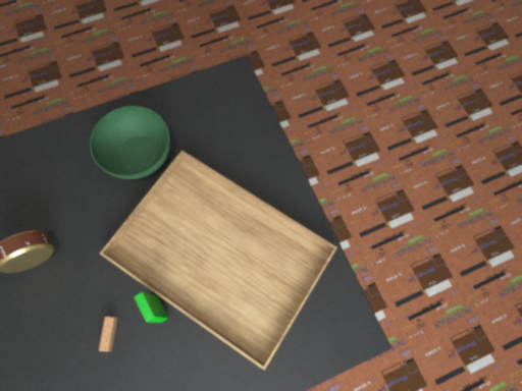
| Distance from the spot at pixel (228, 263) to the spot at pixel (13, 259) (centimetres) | 34.0 |
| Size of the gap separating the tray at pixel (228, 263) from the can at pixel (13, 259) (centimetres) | 7.7 |
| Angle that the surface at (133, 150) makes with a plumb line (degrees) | 90 |
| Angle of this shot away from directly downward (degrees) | 19 |
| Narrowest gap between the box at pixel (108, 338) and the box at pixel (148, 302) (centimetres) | 5.9 |
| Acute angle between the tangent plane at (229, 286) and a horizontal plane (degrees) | 0 |
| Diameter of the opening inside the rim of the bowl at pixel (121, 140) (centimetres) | 13.7 |
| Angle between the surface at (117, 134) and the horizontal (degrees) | 44 |
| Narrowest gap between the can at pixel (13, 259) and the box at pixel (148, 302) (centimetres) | 18.2 |
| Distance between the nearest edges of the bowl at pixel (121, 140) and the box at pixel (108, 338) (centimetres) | 23.4 |
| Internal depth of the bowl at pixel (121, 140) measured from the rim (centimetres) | 5.4 |
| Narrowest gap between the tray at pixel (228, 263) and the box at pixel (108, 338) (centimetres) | 6.8 |
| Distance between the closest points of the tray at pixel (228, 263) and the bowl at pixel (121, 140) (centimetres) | 1.2 |
